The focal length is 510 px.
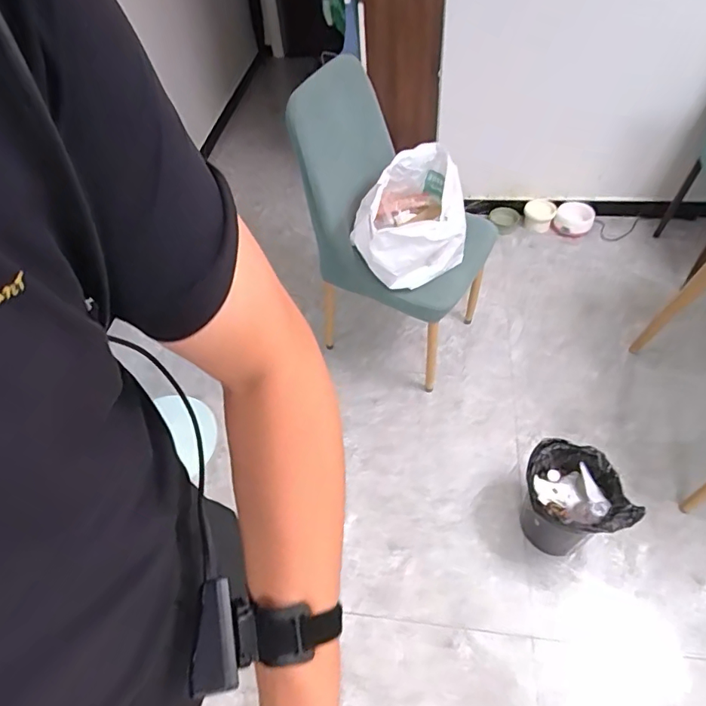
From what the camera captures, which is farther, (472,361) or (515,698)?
(472,361)

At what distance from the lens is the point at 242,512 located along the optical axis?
1.191ft

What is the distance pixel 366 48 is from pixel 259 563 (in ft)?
6.49

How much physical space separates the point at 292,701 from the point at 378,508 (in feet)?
4.05

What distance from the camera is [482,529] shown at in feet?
4.78

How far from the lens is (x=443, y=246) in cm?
133.7

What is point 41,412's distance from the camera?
0.19m

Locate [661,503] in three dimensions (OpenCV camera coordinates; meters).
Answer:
(0.904, 0.441, 1.486)

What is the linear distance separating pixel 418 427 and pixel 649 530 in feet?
2.35

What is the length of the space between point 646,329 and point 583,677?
107.7 centimetres

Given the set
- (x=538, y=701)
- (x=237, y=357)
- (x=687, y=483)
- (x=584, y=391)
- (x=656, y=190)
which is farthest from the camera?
(x=656, y=190)

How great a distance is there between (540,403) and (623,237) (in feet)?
2.93

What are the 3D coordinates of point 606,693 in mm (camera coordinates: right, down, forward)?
(613, 825, 1228)

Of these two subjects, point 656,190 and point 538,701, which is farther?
point 656,190

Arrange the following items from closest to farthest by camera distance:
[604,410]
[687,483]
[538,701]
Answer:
[538,701] < [687,483] < [604,410]

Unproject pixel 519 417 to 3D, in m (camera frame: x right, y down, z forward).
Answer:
(0.545, 0.211, 1.660)

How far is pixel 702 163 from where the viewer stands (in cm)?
194.3

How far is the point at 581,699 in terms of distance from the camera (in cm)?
121.5

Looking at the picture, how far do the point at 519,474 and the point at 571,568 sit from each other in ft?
0.94

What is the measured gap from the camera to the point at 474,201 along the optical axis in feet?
6.96

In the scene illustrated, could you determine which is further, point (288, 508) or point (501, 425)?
point (501, 425)

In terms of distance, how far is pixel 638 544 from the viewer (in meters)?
1.42

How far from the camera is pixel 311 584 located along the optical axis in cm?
33.9
